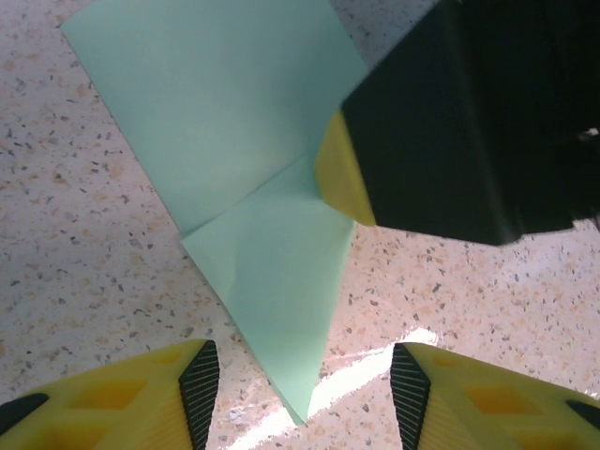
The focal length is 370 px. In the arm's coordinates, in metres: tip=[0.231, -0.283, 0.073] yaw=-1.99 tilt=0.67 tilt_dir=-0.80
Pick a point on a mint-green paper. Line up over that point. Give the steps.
Mint-green paper: pixel (221, 91)
Spot straight below the gripper: (262, 326)
Gap right in the picture ≈ -0.021 m
Gap up in the picture ≈ 0.101 m
Picture right, in the arm's axes = (cos(yaw), sin(yaw)) = (cos(-1.99), sin(-1.99)) = (-0.407, -0.913)
Picture up, in the arm's axes = (-sin(yaw), cos(yaw)) = (0.913, -0.407)
Move = gap right × picture right + gap up × picture up = -0.021 × (-0.407, -0.913) + 0.101 × (0.913, -0.407) = (0.101, -0.022) m
New position = tip + move = (0.231, -0.283) + (0.101, -0.022) = (0.332, -0.305) m
Length of the move = √(0.101² + (-0.022)²) = 0.103 m
Lined up to begin with (within 0.02 m)? 0.103 ≥ 0.02, so no
